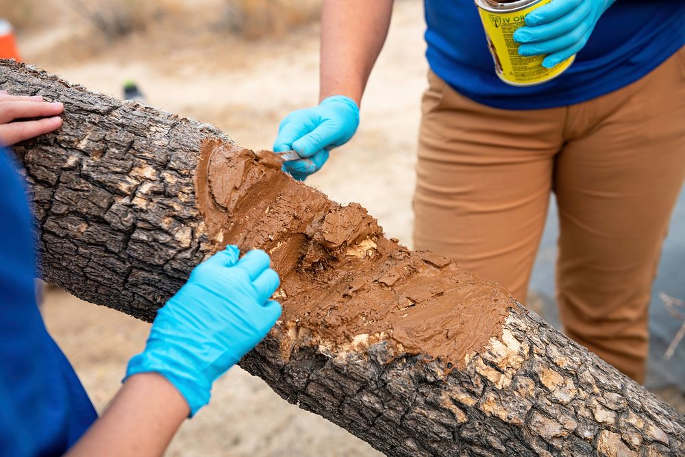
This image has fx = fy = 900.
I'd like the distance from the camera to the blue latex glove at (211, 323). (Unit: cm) 96.5
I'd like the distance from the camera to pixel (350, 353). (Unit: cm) 102.4
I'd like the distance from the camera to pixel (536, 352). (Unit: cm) 103.6
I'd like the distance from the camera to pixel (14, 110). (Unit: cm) 104.2
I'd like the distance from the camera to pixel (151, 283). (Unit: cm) 107.1
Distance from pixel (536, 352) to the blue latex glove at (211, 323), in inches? 14.6
